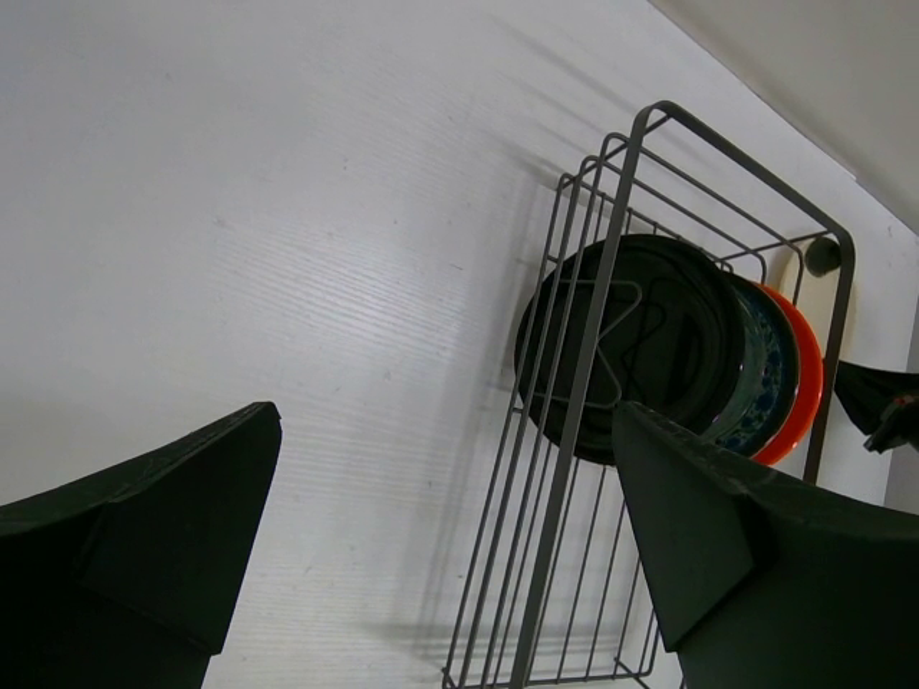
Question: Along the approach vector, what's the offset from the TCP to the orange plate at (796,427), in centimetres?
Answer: Something like 10.3 centimetres.

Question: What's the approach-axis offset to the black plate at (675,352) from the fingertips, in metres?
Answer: 0.132 metres forward.

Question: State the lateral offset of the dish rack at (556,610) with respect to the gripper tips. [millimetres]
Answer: Maybe 80 millimetres right.

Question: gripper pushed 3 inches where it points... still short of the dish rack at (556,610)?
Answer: No.

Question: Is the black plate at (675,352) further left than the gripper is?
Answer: No.

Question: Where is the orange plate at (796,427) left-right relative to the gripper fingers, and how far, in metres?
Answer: 0.217 metres right to line up with the orange plate at (796,427).

